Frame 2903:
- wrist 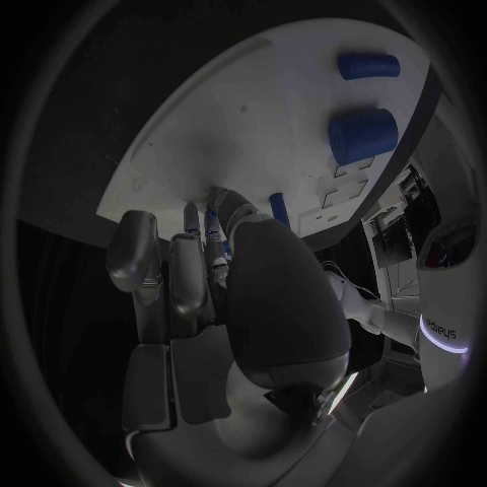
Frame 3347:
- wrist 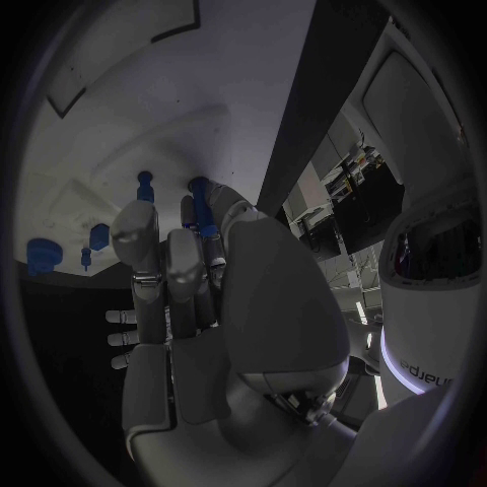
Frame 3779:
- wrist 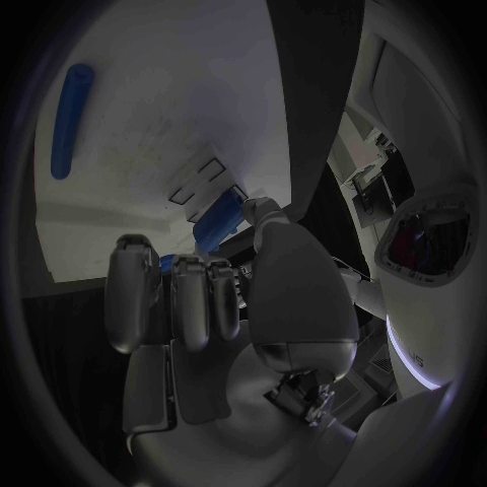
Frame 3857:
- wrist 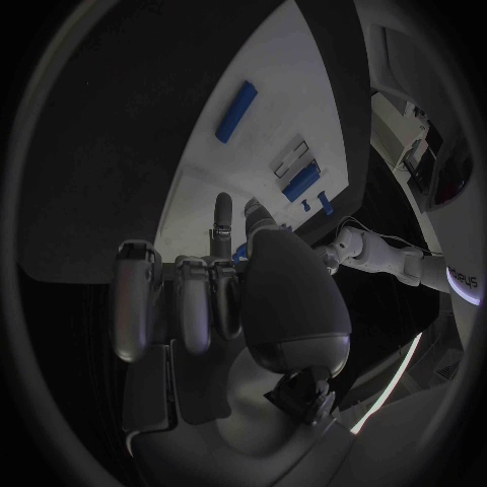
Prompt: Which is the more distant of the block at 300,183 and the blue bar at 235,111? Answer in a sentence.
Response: Looking at the block at 300,183 and the blue bar at 235,111, the one further back is the block.

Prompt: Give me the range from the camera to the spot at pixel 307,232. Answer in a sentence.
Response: The camera depth at the spot at pixel 307,232 is 19.9 inches.

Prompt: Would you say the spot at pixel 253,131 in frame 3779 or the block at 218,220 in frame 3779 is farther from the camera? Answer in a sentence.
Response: Ranking the spot at pixel 253,131 in frame 3779 and the block at 218,220 in frame 3779 by depth, the farther comes out as the block at 218,220 in frame 3779.

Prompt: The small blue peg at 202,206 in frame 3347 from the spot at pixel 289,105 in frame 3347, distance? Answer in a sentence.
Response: From the small blue peg at 202,206 in frame 3347 to the spot at pixel 289,105 in frame 3347 it is 4.1 inches.

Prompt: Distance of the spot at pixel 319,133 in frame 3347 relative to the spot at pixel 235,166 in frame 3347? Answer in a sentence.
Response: Going straight from the spot at pixel 235,166 in frame 3347 to the spot at pixel 319,133 in frame 3347 covers 4.2 inches.

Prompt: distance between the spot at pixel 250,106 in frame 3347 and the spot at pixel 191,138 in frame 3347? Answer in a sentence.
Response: A straight line from the spot at pixel 250,106 in frame 3347 to the spot at pixel 191,138 in frame 3347 would be 1.8 inches long.

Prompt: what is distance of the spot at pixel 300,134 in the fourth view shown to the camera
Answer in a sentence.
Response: The camera sees the spot at pixel 300,134 in the fourth view shown at a depth of 6.0 inches.

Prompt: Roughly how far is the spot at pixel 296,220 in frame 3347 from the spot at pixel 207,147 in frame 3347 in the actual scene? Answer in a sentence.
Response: distance from the spot at pixel 296,220 in frame 3347 to the spot at pixel 207,147 in frame 3347 is roughly 58.3 inches

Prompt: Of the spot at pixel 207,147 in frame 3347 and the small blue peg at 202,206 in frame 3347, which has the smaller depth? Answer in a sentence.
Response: Checking the spot at pixel 207,147 in frame 3347 against the small blue peg at 202,206 in frame 3347, the one with less depth is the spot at pixel 207,147 in frame 3347.

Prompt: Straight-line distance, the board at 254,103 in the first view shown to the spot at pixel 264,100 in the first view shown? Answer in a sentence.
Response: Measured in 3D, the distance from the board at 254,103 in the first view shown to the spot at pixel 264,100 in the first view shown is 0.2 inches.

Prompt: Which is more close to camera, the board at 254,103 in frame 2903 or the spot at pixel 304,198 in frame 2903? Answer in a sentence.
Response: Of the board at 254,103 in frame 2903 and the spot at pixel 304,198 in frame 2903, the shallower in depth is the board at 254,103 in frame 2903.

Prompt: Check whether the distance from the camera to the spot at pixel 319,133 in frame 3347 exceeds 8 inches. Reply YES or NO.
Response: NO

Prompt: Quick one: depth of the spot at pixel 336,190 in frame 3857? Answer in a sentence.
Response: The spot at pixel 336,190 in frame 3857 lies at roughly 12.0 inches from the camera.

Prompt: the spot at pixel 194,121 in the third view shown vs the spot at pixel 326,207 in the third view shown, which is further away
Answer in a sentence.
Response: Ranking the spot at pixel 194,121 in the third view shown and the spot at pixel 326,207 in the third view shown by depth, the farther comes out as the spot at pixel 326,207 in the third view shown.

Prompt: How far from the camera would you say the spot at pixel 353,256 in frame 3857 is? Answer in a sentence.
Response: The camera sees the spot at pixel 353,256 in frame 3857 at a depth of 15.2 inches.

